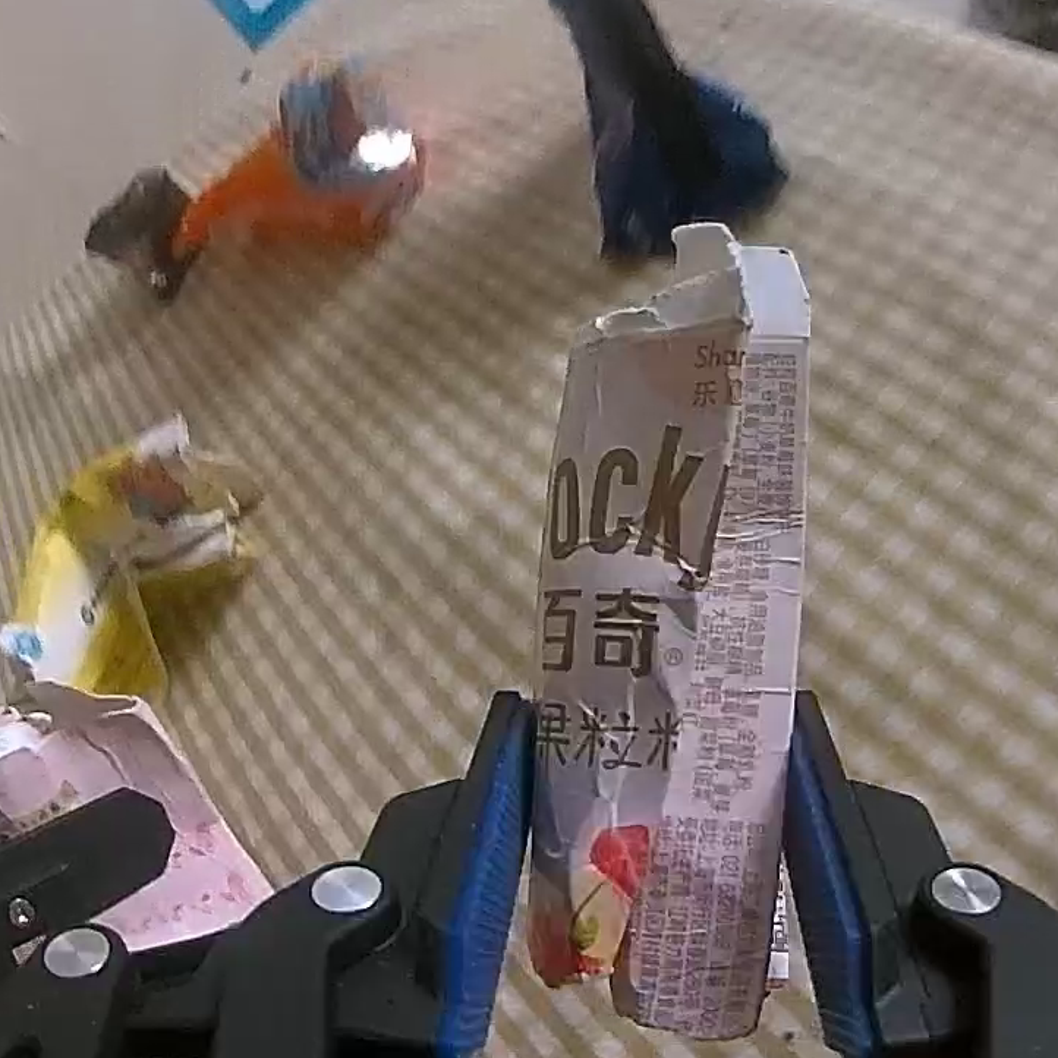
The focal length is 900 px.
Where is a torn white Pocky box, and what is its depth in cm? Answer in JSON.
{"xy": [679, 629], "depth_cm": 10.5}
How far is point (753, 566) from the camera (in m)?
0.105
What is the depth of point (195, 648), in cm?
25.8
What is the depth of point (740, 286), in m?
0.109
